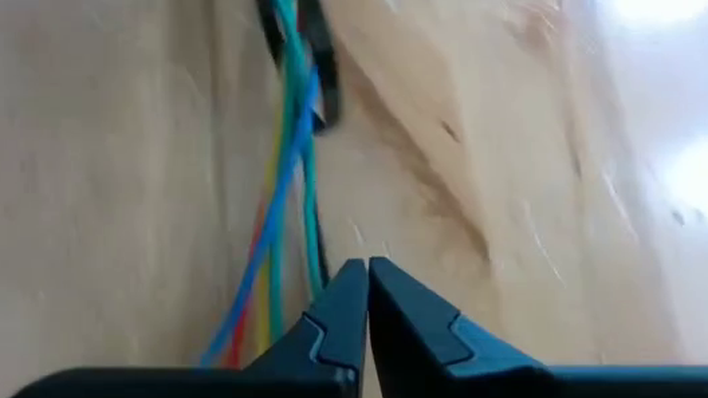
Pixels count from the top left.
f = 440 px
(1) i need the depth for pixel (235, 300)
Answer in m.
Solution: 0.109
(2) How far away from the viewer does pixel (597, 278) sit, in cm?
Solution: 11.4
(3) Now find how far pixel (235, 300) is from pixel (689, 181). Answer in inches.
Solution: 5.0
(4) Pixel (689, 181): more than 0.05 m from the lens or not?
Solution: Yes.
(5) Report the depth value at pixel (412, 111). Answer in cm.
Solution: 12.5
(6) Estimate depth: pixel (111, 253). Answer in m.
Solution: 0.108
